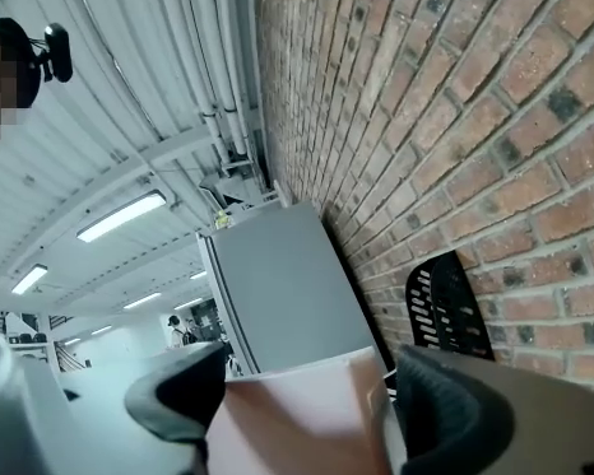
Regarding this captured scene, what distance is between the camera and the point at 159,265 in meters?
3.38

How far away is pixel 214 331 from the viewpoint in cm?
386.2

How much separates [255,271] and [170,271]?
4.00 metres

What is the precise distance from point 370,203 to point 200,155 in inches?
81.00

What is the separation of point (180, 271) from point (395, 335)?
4411mm

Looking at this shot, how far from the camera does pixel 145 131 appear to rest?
1.40 m

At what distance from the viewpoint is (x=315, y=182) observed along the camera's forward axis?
93.9 cm

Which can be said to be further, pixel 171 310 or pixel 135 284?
pixel 171 310

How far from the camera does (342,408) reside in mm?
73

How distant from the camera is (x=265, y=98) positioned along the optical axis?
1203mm

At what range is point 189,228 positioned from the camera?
10.107 ft

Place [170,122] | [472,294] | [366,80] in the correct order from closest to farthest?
[472,294], [366,80], [170,122]

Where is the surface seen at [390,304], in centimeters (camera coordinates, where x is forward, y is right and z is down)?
(63.2, 34.4, 24.6)

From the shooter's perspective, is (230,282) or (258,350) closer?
(258,350)

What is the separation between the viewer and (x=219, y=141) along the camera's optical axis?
1496mm

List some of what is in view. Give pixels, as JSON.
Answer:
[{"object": "folder", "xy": [298, 466]}]

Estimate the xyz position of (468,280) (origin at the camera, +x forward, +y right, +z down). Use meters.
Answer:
(0.295, 0.341, 0.081)

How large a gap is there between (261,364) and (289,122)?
1.14m
